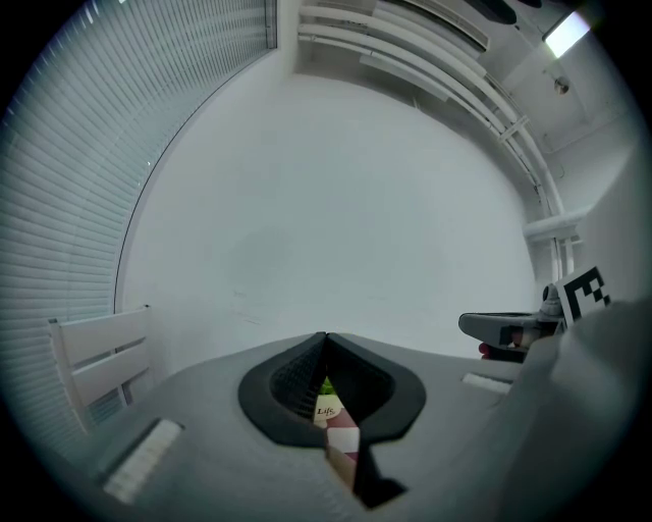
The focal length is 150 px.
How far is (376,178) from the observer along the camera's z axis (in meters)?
0.680

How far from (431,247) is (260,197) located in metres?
0.835

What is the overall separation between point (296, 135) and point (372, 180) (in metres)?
0.444

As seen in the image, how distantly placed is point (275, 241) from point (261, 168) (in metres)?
0.343

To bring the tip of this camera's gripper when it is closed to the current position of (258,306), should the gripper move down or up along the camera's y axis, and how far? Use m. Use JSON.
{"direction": "down", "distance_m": 0.126}

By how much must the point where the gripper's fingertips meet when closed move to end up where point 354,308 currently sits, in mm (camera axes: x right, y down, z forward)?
(103, 145, 493)

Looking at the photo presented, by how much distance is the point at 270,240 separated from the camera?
22.77 inches

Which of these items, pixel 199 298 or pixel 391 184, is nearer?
pixel 199 298

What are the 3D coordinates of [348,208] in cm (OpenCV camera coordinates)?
(9.6, -22.1, 64.0)

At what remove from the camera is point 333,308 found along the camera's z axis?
591 mm

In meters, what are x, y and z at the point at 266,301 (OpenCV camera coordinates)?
(-0.230, 0.159, 0.555)

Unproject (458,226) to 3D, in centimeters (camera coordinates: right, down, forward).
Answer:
(78.6, -19.6, 74.0)

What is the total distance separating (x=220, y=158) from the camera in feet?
1.811

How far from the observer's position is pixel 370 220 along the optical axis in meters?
0.650

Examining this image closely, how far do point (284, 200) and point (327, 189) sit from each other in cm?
19.0

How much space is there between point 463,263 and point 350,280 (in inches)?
27.56

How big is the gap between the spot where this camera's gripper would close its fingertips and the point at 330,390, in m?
0.292

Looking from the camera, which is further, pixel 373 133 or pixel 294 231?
pixel 373 133

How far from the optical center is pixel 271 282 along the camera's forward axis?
56.5cm

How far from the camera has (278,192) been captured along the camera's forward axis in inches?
23.57

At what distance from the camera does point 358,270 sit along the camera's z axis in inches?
24.41

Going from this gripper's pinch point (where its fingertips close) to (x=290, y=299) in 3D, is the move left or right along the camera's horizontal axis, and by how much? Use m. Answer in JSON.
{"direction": "left", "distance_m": 0.145}

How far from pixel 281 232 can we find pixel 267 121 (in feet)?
2.107

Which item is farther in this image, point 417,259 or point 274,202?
point 417,259

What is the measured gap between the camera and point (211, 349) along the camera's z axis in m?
0.496
